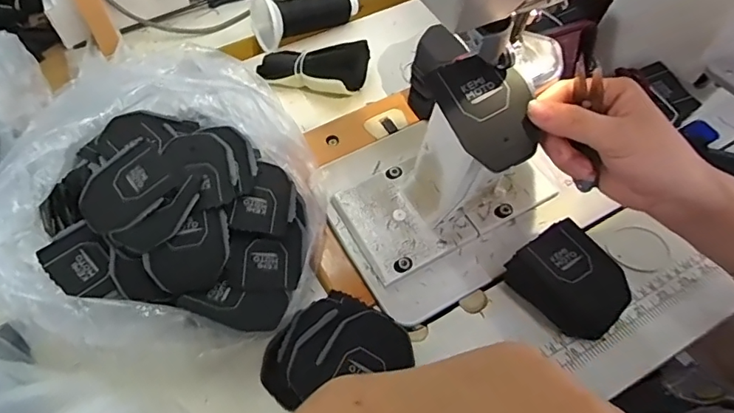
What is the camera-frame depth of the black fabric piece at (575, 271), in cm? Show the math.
Edges: (528, 241), (615, 322)
Physical size across the view ≈ 9.6 cm
Size in pixels = √((615 − 528)² + (322 − 241)²) = 119 px
Focal length ≈ 490 px
Distance = focal length × physical size / size in pixels = 490 × 9.6 / 119 = 39.5 cm
